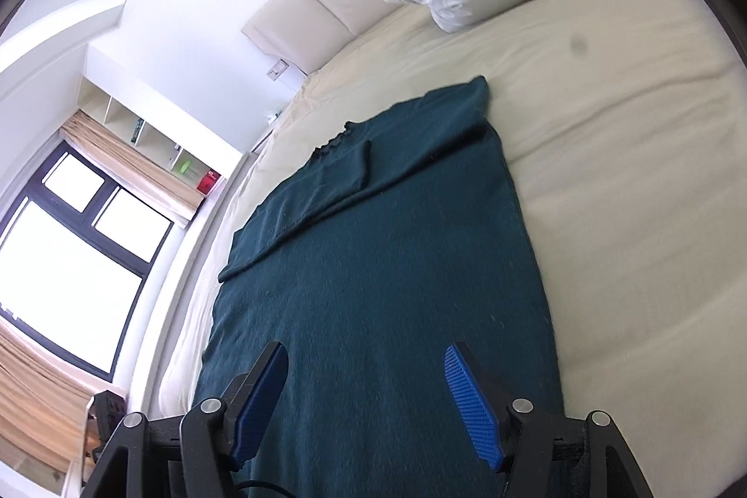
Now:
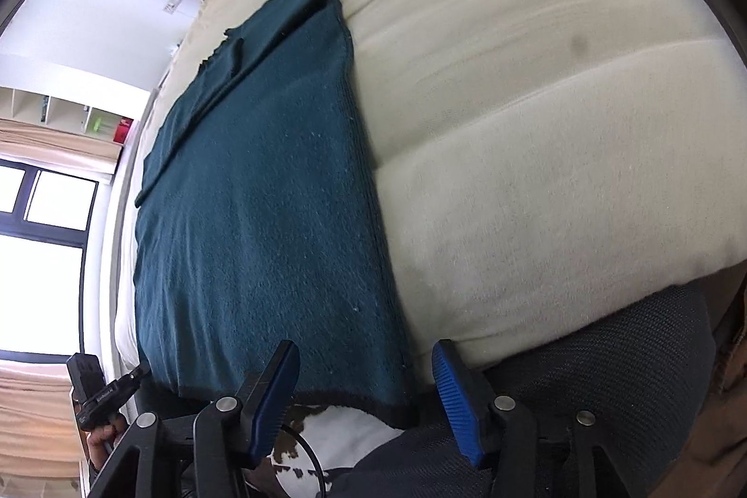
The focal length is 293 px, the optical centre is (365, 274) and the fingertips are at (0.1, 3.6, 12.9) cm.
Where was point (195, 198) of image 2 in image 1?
[307, 318]
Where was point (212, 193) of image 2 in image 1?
[335, 326]
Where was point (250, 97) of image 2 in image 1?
[390, 223]
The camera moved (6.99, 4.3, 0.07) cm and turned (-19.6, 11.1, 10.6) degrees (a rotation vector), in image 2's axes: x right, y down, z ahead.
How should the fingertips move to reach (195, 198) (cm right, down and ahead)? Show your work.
In image 1: (307, 318)
Lens distortion: too large to triangulate
Depth by eye ≈ 26.4 cm
Right of the camera ≈ -18.0 cm
Down from the camera ≈ -8.0 cm
Offset = (right, down, depth) - fingertips = (-18.0, -8.0, 26.4) - (0.1, 3.6, 12.9) = (-18.1, -11.6, 13.5) cm
Is that point where the fingertips would close? no
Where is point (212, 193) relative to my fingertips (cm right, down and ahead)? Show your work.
In image 1: (335, 326)
Lens distortion: too large to triangulate
Depth by eye ≈ 23.9 cm
Right of the camera ≈ -14.3 cm
Down from the camera ≈ -7.6 cm
Offset = (right, down, depth) - fingertips = (-14.3, -7.6, 23.9) - (0.1, 3.6, 12.9) = (-14.4, -11.2, 11.0) cm
Is that point where the fingertips would close? no
